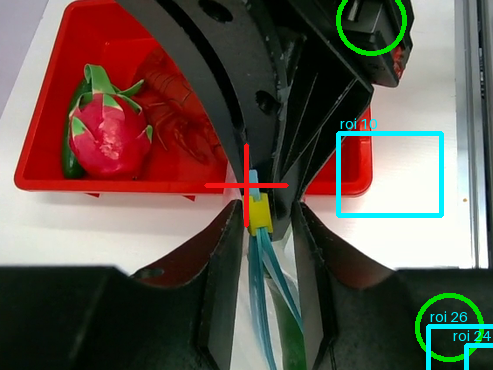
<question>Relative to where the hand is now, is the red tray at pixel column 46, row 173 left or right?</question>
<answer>left</answer>
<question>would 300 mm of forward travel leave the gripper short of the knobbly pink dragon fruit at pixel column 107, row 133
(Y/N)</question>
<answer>N</answer>
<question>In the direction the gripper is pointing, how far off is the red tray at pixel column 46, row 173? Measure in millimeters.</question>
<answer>201</answer>
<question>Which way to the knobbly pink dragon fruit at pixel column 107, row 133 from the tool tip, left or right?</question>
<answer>left</answer>
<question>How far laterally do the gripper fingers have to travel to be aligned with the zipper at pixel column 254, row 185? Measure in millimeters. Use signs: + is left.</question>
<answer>6</answer>
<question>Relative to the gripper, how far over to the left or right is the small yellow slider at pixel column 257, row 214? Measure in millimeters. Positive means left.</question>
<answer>4</answer>
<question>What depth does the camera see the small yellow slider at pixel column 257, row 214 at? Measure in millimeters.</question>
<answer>126</answer>
